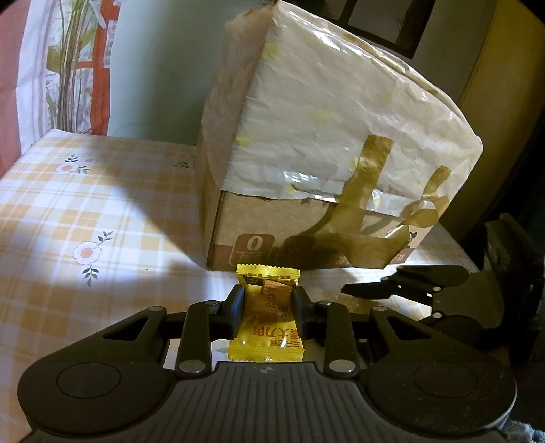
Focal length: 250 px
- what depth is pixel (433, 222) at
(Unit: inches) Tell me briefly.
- I'd say 11.3 inches.
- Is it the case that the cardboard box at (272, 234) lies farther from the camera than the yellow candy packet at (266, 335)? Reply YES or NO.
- YES.
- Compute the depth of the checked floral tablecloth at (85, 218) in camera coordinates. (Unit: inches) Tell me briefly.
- Roughly 9.0 inches.
